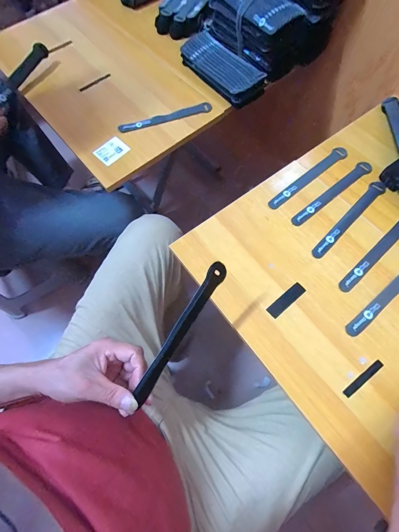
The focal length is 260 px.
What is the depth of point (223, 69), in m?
0.57
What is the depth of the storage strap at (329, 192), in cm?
47.7
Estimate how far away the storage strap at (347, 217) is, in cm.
45.5
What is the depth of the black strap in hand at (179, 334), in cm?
31.3
